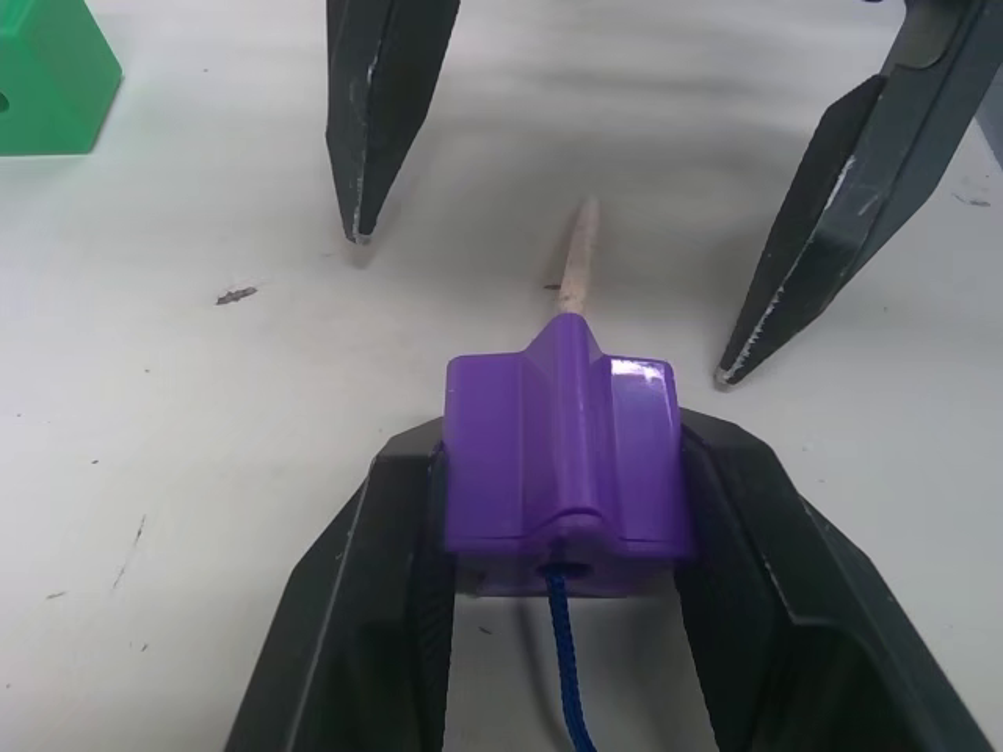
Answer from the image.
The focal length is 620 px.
Query: From the camera's view, can you rule out the green block at (60,71) being to the left of the purple block at (561,431)?
Result: No.
Query: For someone facing the lens head-on, which arm, left or right, would have to reach across their body to touch the green block at (60,71)?
Result: Left.
Query: Scanning the photo bottom row first and moving up, which gets encountered later, the purple block at (561,431) or the green block at (60,71)?
Result: The green block.
